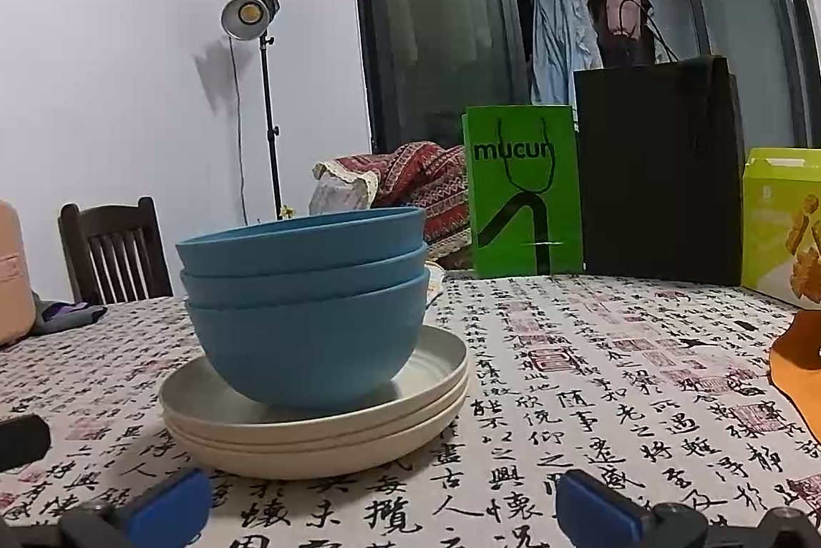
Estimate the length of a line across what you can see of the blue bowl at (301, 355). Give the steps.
True size ≈ 11.9 cm
Edges: (212, 364), (419, 334)
Apparent size = √((419 − 212)² + (364 − 334)²) = 209 px
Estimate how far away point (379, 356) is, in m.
0.286
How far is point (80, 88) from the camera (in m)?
1.101
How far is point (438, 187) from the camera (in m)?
1.338
